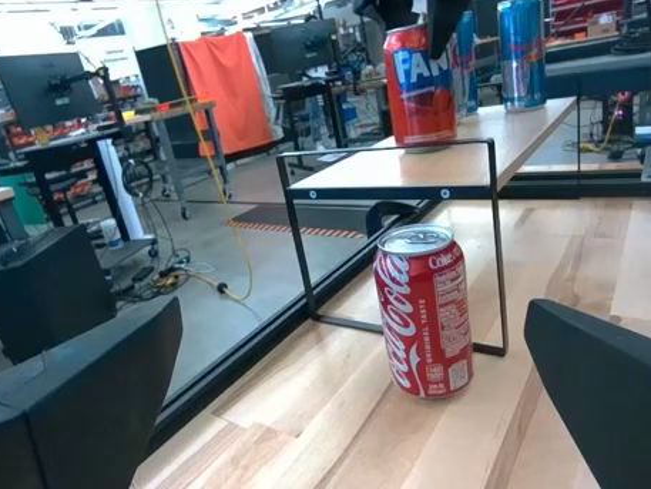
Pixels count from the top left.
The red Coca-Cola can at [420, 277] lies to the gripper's right.
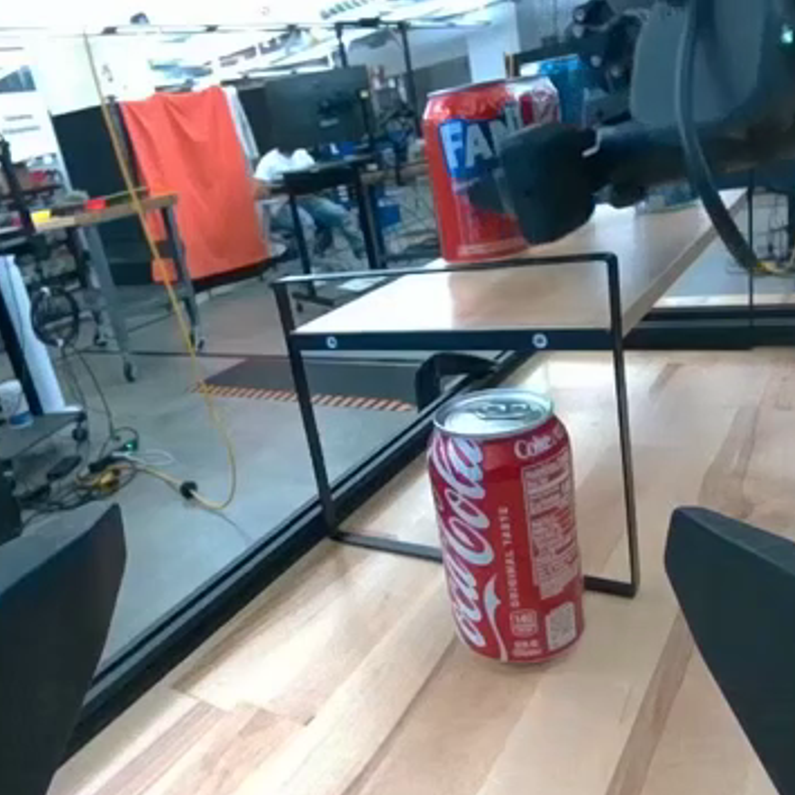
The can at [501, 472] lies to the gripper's right.
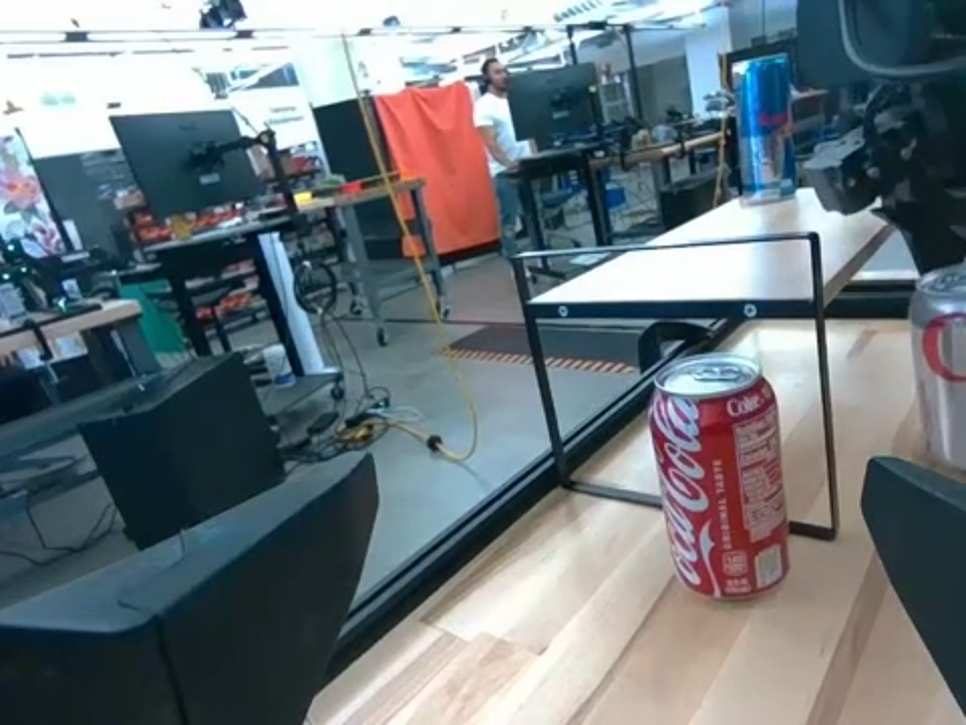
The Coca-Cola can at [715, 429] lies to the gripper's right.
